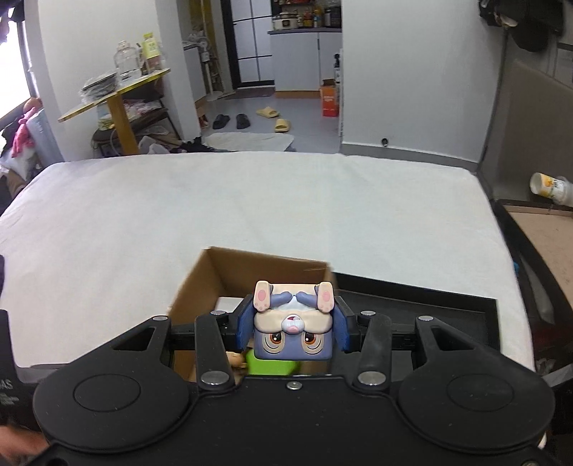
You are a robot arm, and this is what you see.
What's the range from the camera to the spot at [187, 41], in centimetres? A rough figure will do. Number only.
224

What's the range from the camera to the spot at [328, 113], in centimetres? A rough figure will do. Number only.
205

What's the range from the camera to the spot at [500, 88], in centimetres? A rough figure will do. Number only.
99

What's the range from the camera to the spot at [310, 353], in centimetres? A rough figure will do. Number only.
11

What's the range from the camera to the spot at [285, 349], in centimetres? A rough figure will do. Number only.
11

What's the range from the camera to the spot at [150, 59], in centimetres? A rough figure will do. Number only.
83

